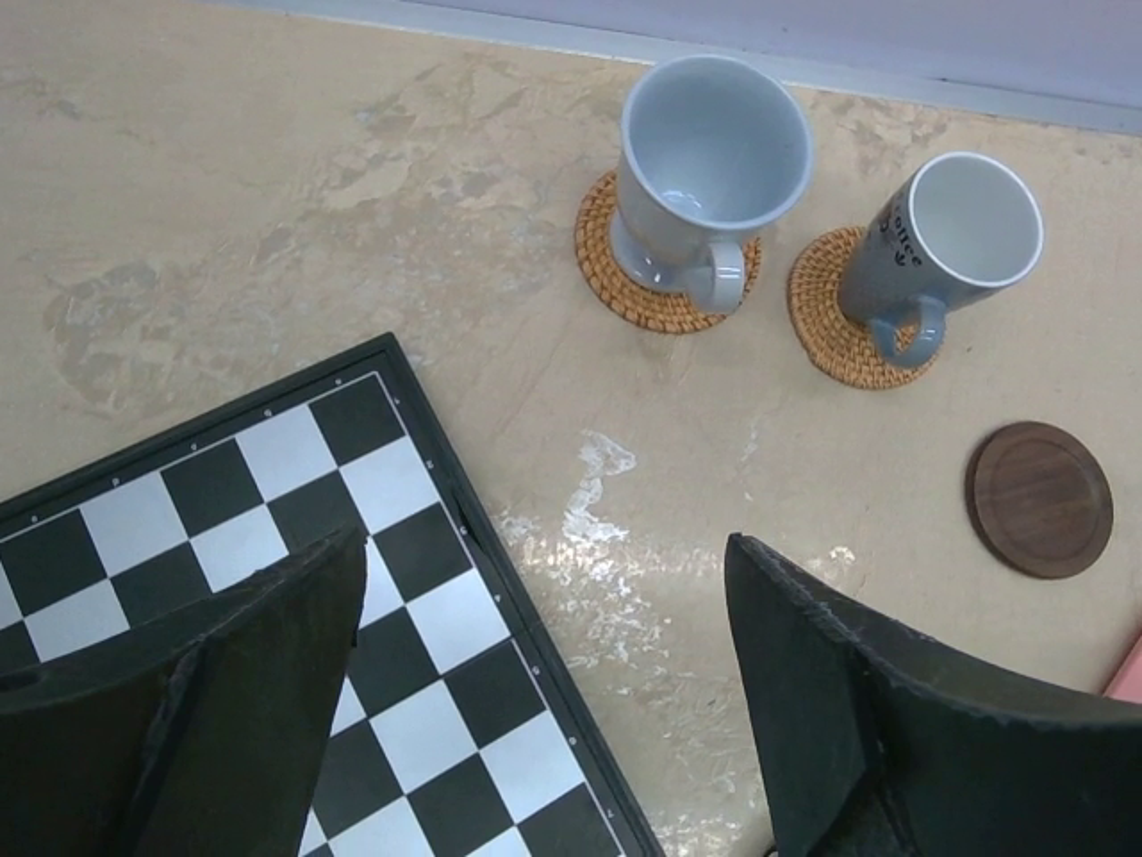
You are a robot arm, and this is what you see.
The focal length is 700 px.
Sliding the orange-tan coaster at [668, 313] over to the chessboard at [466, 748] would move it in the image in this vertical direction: down.
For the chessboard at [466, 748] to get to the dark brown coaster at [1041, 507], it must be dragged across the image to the right.
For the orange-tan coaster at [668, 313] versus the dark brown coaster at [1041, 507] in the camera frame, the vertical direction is up.
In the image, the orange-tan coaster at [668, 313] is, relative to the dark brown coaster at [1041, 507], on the left.
